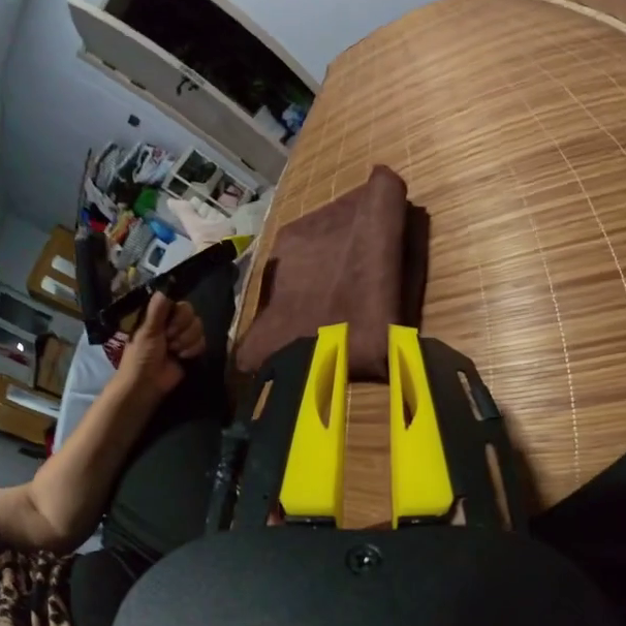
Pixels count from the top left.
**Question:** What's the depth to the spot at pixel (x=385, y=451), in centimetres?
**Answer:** About 25.2 centimetres

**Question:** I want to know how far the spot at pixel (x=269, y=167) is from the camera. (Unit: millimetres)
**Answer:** About 2795 millimetres

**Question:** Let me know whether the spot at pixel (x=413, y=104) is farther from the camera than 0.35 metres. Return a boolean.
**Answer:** True

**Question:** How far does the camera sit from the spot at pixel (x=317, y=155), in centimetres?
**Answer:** About 67.3 centimetres

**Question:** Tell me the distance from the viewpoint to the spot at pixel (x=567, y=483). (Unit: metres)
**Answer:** About 0.130 metres

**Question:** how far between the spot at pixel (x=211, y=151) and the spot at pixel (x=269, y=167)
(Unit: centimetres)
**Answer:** About 64.3 centimetres

